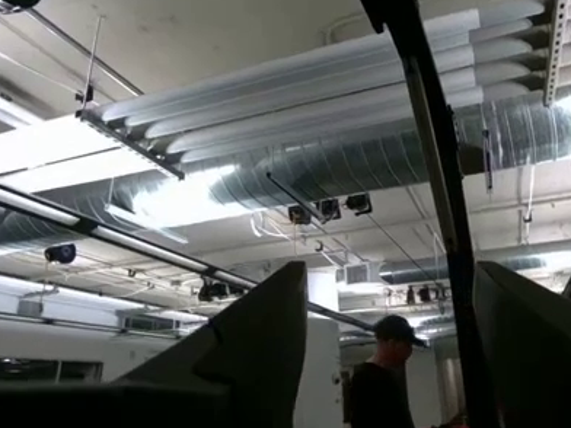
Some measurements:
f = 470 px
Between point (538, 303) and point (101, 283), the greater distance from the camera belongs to point (101, 283).
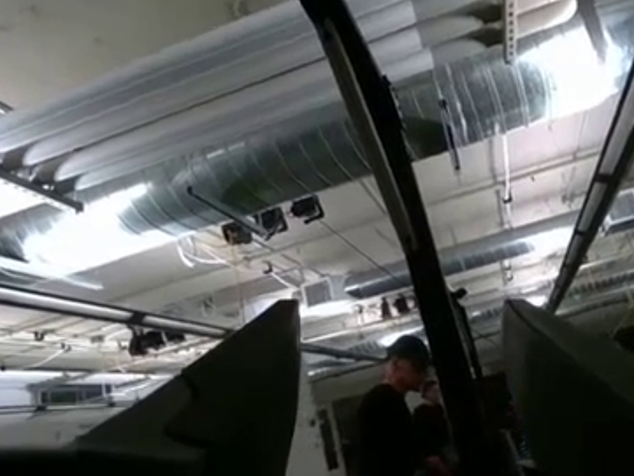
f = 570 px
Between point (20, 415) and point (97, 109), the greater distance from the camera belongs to point (20, 415).
